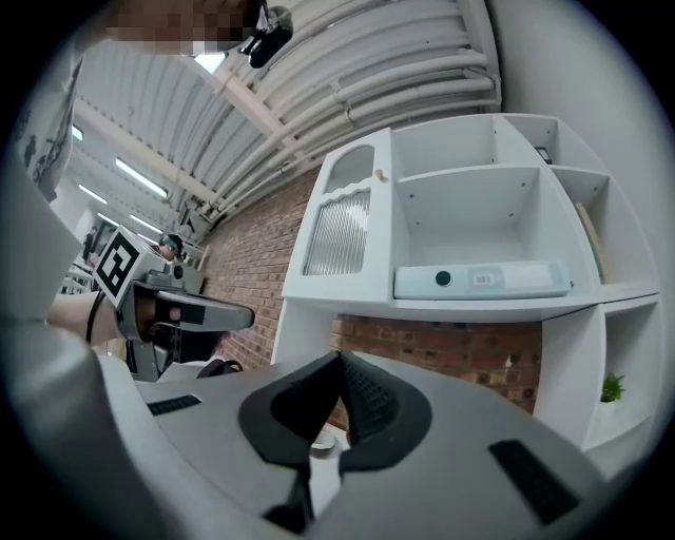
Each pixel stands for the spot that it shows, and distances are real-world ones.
Distance from the spot at (297, 212) to the spot at (457, 194)?
1.148 metres.
Which is farther away in this picture, the spot at (270, 238) or the spot at (344, 335)?
The spot at (270, 238).
Give me the range from the camera to the spot at (297, 212).
1.255 metres.
